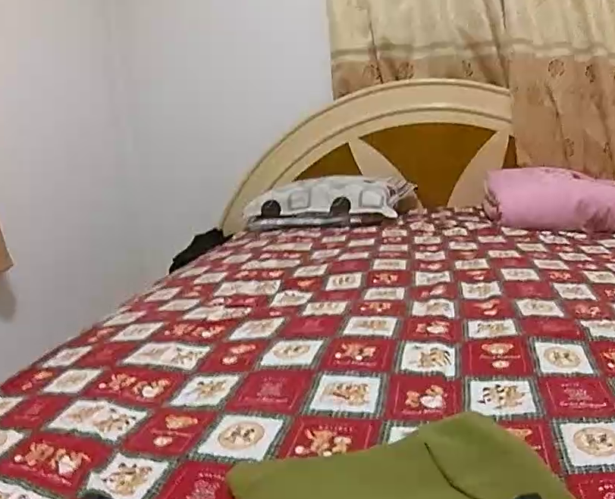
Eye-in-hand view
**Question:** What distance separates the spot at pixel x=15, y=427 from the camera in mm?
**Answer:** Roughly 507 mm.

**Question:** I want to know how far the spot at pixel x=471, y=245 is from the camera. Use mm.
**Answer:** Roughly 1197 mm.

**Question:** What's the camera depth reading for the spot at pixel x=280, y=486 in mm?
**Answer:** Roughly 323 mm.

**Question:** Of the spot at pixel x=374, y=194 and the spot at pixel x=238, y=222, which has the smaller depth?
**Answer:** The spot at pixel x=374, y=194.

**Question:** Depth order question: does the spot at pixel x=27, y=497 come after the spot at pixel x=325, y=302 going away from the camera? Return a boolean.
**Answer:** False

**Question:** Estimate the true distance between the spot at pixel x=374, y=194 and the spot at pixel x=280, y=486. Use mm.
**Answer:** Roughly 1364 mm.

